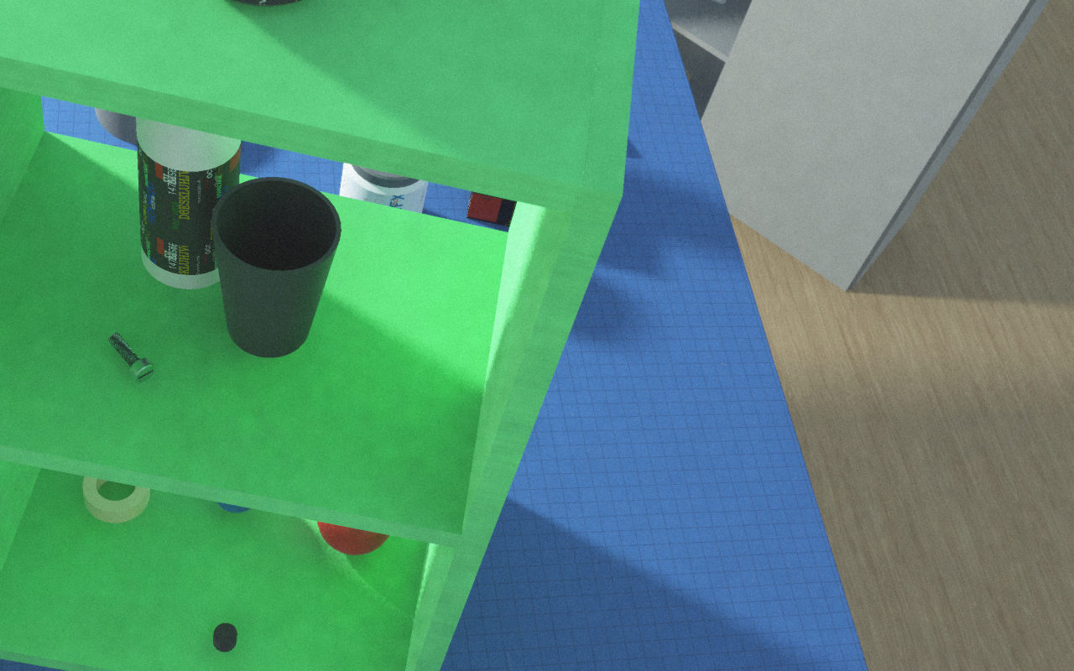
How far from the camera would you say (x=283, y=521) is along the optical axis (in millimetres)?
1144

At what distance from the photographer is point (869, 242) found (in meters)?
2.624

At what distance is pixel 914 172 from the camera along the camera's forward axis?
8.082 ft

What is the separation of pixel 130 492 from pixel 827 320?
1811 millimetres

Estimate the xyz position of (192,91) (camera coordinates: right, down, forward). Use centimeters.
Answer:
(-14.1, -10.0, 55.5)

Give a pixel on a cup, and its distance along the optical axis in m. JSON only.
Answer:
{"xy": [275, 241], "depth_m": 0.855}

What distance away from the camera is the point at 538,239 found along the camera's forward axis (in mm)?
720

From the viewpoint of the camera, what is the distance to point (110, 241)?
2.919ft

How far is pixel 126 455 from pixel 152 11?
0.317 m

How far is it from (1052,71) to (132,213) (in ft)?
9.586

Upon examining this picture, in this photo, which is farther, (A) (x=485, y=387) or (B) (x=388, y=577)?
(B) (x=388, y=577)

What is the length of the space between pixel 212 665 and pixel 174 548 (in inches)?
4.23

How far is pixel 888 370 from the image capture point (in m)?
2.640

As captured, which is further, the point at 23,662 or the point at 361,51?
the point at 23,662

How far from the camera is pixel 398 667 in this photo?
1.090 metres

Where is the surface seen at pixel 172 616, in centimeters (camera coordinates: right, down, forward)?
(-29.0, 22.4, 107.5)

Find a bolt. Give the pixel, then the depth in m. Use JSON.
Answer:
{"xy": [137, 364], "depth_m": 0.822}

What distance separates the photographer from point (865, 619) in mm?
2299

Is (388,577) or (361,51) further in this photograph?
(388,577)
